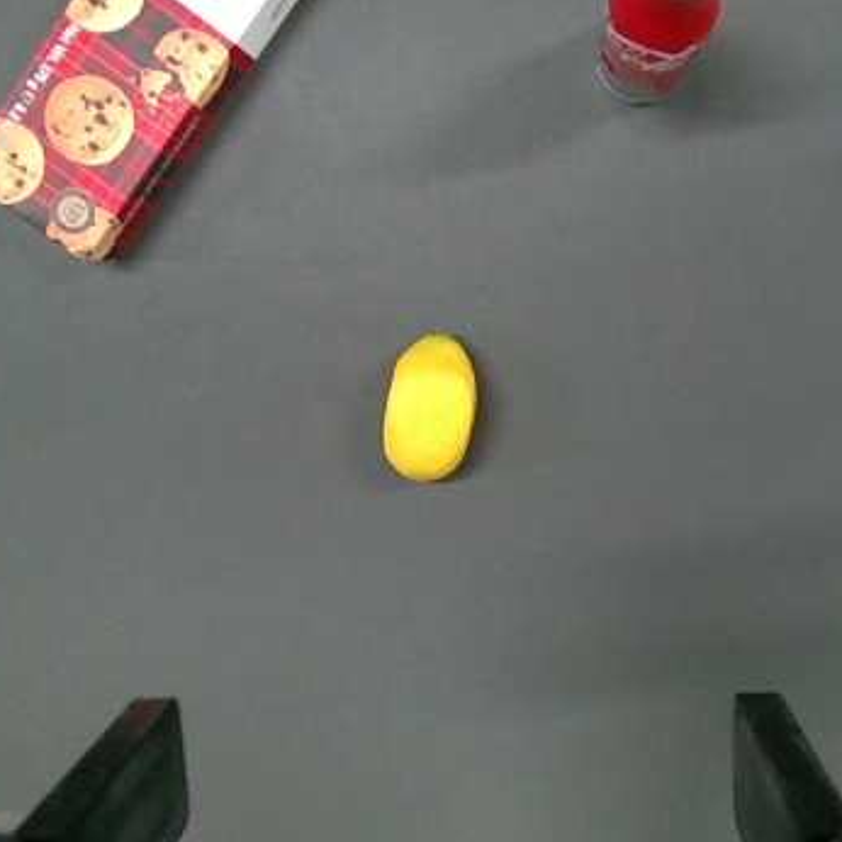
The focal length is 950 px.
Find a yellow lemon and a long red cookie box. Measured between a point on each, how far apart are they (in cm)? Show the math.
Yellow lemon: at (434, 407), depth: about 51.3 cm
Long red cookie box: at (154, 32), depth: about 50.0 cm
Offset in the image plane: about 24.9 cm
Depth offset = 51.3 - 50.0 = 1.3 cm
Straight-line distance = sqrt(offset in the image plane^2 + depth offset^2) = sqrt(24.9^2 + 1.3^2) = 24.9 cm
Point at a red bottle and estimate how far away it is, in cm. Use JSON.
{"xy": [665, 3], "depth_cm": 38.4}
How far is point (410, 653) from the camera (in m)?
0.578
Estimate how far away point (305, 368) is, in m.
0.558
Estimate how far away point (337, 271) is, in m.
0.552
